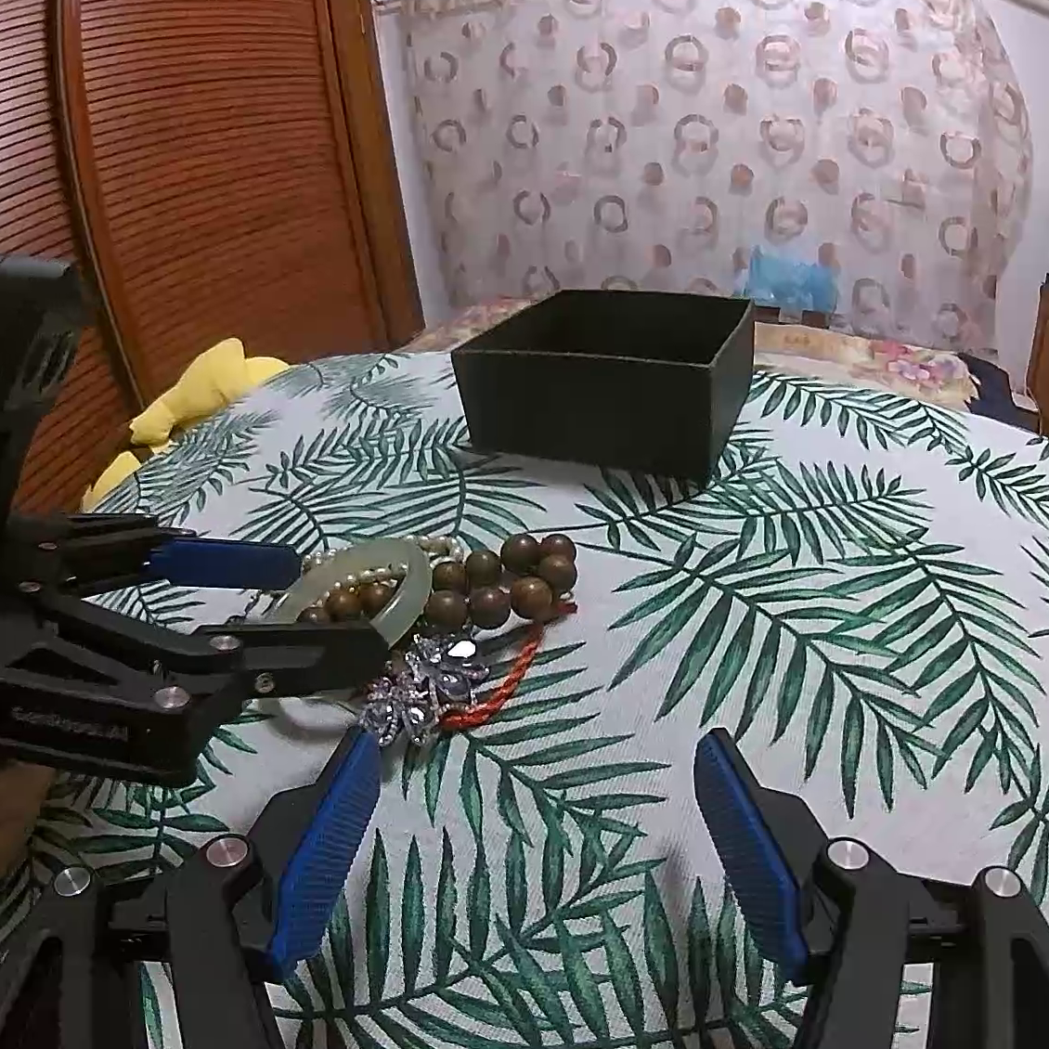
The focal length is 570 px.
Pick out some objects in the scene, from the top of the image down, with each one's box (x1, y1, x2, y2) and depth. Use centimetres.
blue plastic bag: [736, 246, 838, 314]; 166.4 cm
black box: [452, 291, 755, 482]; 22.2 cm
folded cloth: [755, 323, 978, 411]; 99.2 cm
yellow plush toy: [82, 338, 290, 510]; 66.3 cm

